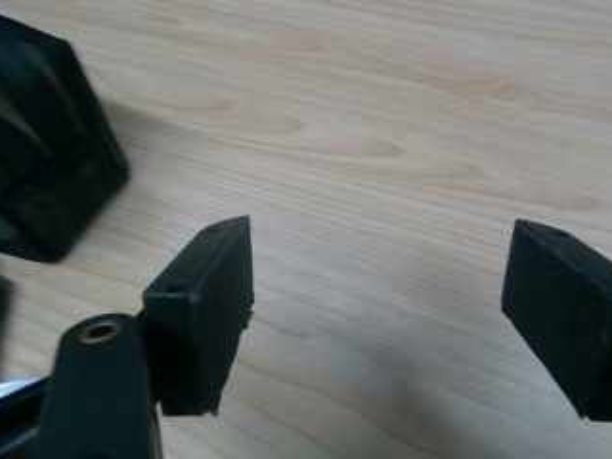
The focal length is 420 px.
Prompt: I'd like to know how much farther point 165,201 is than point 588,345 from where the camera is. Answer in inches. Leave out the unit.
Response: 4.5

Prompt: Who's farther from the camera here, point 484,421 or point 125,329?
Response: point 484,421

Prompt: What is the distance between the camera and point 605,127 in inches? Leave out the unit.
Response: 7.2

